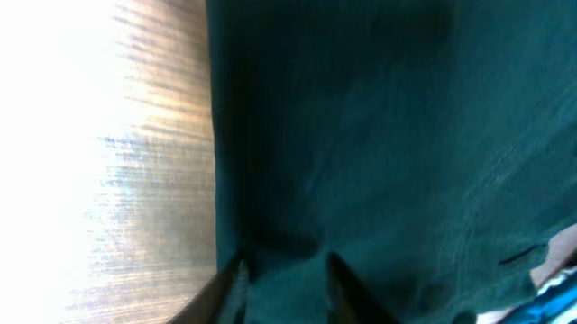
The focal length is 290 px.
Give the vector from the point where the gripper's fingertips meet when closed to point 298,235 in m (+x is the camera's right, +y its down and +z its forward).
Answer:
(0.005, 0.001, 0.044)

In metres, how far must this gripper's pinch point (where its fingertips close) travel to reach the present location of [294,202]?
0.038

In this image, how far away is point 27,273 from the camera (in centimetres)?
10.8

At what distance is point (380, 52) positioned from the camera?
0.112m

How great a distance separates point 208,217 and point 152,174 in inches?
1.27

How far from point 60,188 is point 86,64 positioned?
0.044m

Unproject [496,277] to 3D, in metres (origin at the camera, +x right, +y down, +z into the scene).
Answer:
(0.216, 0.121, 0.303)

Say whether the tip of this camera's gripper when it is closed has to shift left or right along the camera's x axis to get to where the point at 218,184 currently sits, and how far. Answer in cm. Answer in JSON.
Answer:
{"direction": "left", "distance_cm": 2.7}

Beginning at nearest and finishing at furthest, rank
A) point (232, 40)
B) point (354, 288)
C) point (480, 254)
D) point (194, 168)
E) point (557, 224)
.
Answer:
point (354, 288) < point (232, 40) < point (194, 168) < point (480, 254) < point (557, 224)

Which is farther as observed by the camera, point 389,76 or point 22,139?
point 389,76

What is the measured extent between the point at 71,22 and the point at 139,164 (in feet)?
0.151

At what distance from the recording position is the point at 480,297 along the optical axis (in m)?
0.305

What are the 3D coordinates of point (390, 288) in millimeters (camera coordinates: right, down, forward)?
(75, 93, 215)

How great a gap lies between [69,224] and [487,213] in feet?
0.851

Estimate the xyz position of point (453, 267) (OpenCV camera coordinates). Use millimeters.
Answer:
(138, 89, 244)

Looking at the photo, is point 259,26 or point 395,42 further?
point 395,42

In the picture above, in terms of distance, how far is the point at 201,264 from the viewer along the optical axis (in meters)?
0.141

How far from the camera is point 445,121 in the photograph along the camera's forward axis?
0.145m

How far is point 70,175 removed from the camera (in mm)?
96

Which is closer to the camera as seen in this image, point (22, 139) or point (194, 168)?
point (22, 139)

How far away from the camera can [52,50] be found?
3.03 inches

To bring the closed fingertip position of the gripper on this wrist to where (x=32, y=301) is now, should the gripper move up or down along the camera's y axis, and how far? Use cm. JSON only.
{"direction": "down", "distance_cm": 2.2}

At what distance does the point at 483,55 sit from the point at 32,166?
0.597ft

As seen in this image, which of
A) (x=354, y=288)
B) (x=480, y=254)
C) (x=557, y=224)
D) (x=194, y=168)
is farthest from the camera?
(x=557, y=224)

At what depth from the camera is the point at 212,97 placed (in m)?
0.099

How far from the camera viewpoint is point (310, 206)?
134 mm

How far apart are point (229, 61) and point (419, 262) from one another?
0.195 m
